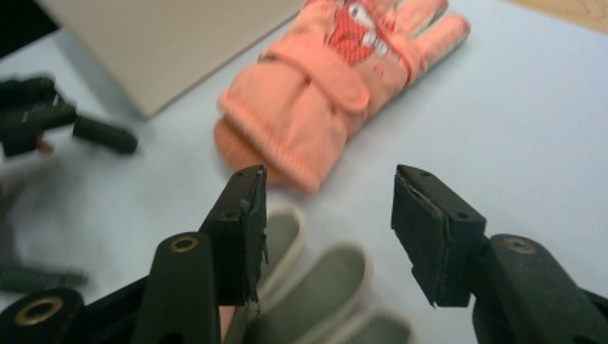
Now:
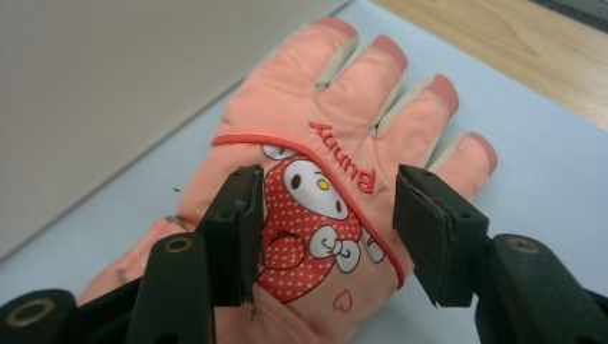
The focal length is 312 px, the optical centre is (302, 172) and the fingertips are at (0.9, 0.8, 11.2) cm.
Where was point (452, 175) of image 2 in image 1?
[432, 34]
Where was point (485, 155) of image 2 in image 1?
[461, 26]
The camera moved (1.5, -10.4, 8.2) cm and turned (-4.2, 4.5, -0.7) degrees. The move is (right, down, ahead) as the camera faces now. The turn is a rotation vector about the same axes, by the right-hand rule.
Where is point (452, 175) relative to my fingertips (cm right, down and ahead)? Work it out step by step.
Match in image 1: (432, 34)
Lens distortion: small
Corrected for the turn = (432, 34) rotated by (4.2, -4.5, 0.7) degrees = (410, 12)
Parallax in y = 12 − 175 = -163 px
Pixels from centre = 12 − 172 = -160 px
Depth = (focal length × move down − pixels from centre × move ahead) / parallax = (312 × (-10.4) − (-160) × 8.2) / (-163) = (-3244.8 − (-1312)) / (-163) = -1932.8 / (-163) = 11.9 cm
Right of the camera = (x − centre x) × depth / focal length = (452 − 302) × 11.9 / 312 = 5.7 cm
Down from the camera = (y − centre y) × depth / focal length = (175 − 172) × 11.9 / 312 = 0.1 cm
From the fingertips = (right, down, depth) − fingertips = (5.7, 0.1, 11.9) − (0.9, 0.8, 11.2) = (4.8, -0.7, 0.7) cm
If I closed now, would that point be between the fingertips? maybe
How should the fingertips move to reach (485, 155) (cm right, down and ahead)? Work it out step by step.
Match in image 1: (461, 26)
Lens distortion: small
Corrected for the turn = (461, 26) rotated by (4.2, -4.5, 0.7) degrees = (438, 5)
Parallax in y = 5 − 155 = -150 px
Pixels from centre = 5 − 172 = -167 px
Depth = (focal length × move down − pixels from centre × move ahead) / parallax = (312 × (-10.4) − (-167) × 8.2) / (-150) = (-3244.8 − (-1369.4)) / (-150) = -1875.4 / (-150) = 12.5 cm
Right of the camera = (x − centre x) × depth / focal length = (485 − 302) × 12.5 / 312 = 7.3 cm
Down from the camera = (y − centre y) × depth / focal length = (155 − 172) × 12.5 / 312 = -0.7 cm
From the fingertips = (right, down, depth) − fingertips = (7.3, -0.7, 12.5) − (0.9, 0.8, 11.2) = (6.4, -1.5, 1.3) cm
If I closed now, would that point be between the fingertips? no
